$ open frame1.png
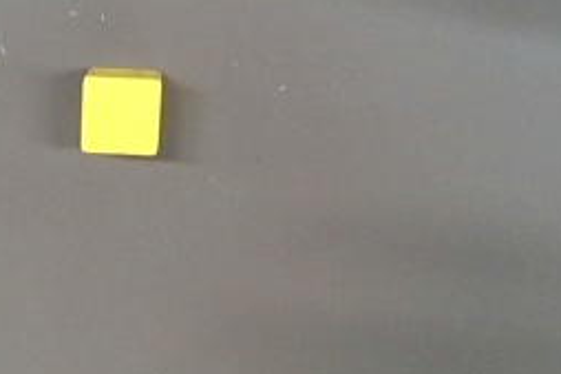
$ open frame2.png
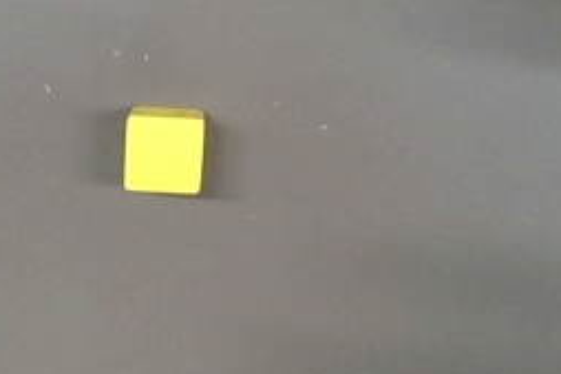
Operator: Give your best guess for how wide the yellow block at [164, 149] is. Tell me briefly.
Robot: 0.048 metres or so.
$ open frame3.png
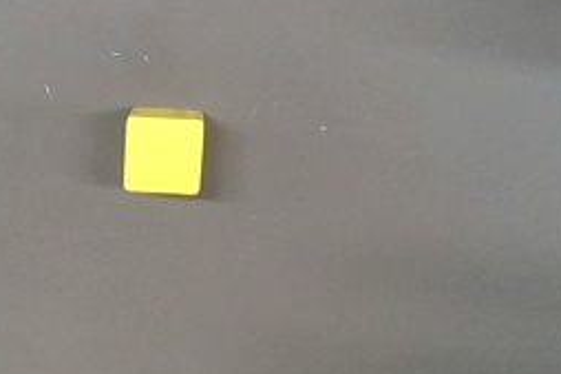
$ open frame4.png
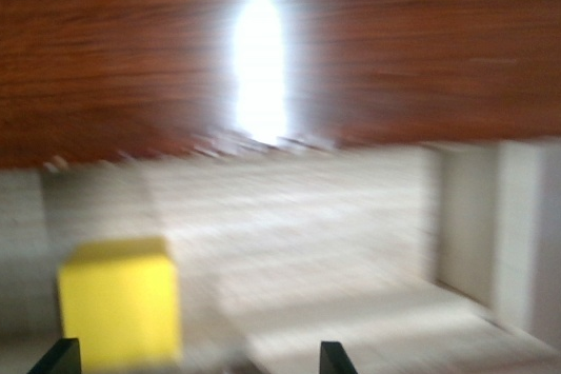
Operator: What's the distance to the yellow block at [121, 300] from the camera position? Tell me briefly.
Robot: Approximately 0.203 metres.
